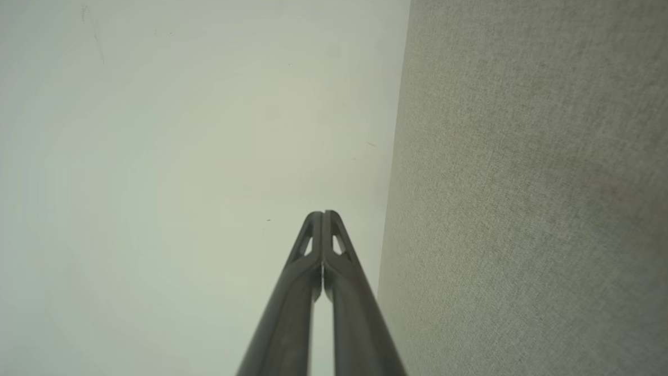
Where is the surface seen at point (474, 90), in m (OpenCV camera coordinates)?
(0.108, -0.075, 0.217)

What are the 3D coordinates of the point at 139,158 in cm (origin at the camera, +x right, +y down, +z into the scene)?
(-36.5, -5.5, 51.6)

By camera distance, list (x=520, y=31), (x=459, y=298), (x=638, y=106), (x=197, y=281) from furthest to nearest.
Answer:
1. (x=197, y=281)
2. (x=459, y=298)
3. (x=520, y=31)
4. (x=638, y=106)

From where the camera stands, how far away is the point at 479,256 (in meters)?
0.204

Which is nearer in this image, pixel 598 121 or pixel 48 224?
pixel 598 121

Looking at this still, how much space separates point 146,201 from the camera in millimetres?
542

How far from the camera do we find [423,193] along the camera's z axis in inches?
12.17

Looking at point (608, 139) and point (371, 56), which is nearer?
point (608, 139)

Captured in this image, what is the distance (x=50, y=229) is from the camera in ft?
1.746

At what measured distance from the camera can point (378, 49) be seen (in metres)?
0.517

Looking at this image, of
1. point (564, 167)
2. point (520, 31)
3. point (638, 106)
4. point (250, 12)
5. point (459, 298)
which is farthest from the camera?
point (250, 12)

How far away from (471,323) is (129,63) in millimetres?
607

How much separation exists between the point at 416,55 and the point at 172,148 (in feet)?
1.455

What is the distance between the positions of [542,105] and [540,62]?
0.94 inches

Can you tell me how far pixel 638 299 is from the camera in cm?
10.5

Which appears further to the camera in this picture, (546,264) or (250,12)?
(250,12)

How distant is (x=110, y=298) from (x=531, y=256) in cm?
79.4

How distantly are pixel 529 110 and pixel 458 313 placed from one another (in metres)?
0.167

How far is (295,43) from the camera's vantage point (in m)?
0.491

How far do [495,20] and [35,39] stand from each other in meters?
0.649

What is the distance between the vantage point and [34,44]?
435 mm

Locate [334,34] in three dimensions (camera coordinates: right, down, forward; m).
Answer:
(-0.001, -0.263, 0.499)

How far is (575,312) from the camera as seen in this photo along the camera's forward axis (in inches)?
5.13
